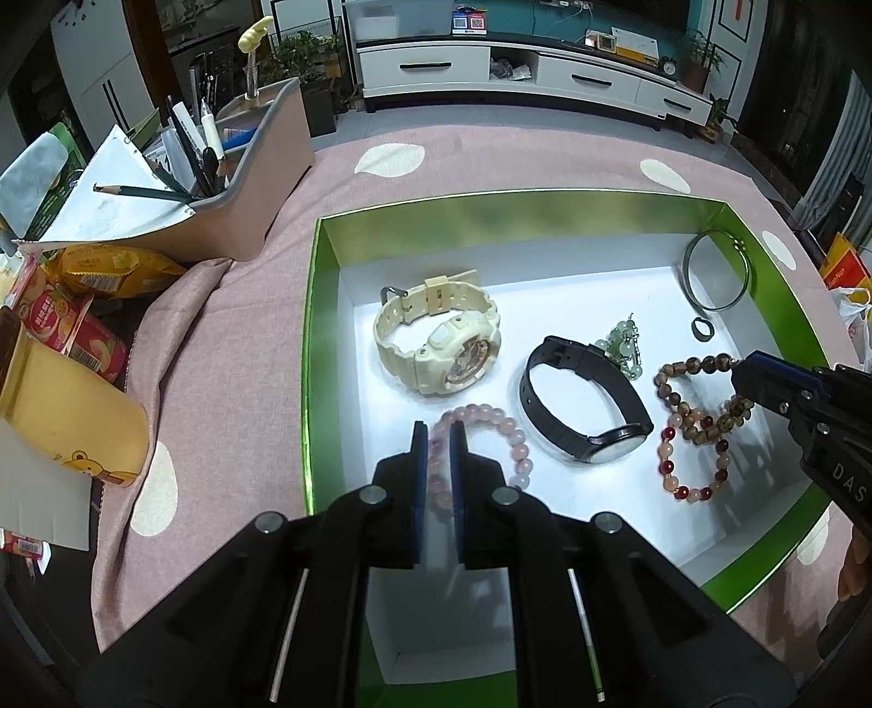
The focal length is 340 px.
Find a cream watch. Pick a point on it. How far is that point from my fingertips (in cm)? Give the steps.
Where the fingertips would meet: pixel (435, 432), depth ≈ 13.1 cm
Cream watch: pixel (461, 347), depth ≈ 14.4 cm
Ahead = object depth - fingertip depth = 14.4 - 13.1 = 1.3 cm
Right of the fingertips ≈ 1.1 cm
Down from the fingertips ≈ -3.4 cm
Total distance = √(ahead² + right² + down²) = √(1.3² + 1.1² + (-3.4)²) = 3.8 cm
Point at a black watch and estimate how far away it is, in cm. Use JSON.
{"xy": [558, 352], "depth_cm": 17.1}
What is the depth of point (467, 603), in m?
0.120
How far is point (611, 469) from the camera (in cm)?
14.9
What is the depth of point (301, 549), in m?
0.066
